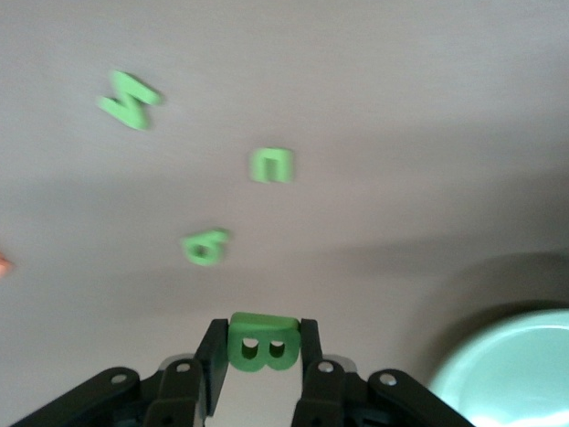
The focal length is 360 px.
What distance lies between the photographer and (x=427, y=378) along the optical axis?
30.1 cm

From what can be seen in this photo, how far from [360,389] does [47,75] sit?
28.5 centimetres

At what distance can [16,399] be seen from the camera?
33.4 centimetres

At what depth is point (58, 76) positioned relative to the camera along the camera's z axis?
0.252m

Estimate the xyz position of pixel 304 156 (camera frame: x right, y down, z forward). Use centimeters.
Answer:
(1.4, -4.1, 25.7)

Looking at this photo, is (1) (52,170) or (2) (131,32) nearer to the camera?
(2) (131,32)

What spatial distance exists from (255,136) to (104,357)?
24.1 centimetres

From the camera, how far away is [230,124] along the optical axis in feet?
0.833

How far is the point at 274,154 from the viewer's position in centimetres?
25.0

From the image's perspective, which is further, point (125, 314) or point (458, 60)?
point (125, 314)

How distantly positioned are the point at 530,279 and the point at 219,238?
0.242 meters

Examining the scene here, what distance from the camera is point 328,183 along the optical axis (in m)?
0.261

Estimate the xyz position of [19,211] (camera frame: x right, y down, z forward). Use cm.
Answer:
(-21.3, -0.1, 28.2)

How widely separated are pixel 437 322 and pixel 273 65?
0.235m

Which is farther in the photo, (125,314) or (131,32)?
(125,314)

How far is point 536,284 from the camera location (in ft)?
0.893

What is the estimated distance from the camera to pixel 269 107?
24.9 centimetres

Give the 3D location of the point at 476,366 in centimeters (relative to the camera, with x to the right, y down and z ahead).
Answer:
(15.9, 12.7, 29.0)

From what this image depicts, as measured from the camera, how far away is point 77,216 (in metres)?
0.280

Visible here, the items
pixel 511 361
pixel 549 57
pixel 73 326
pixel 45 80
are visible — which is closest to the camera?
pixel 549 57

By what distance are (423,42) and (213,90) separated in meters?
0.144

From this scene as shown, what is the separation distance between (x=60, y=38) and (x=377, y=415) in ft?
0.964

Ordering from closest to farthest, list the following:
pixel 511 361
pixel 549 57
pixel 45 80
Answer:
1. pixel 549 57
2. pixel 45 80
3. pixel 511 361
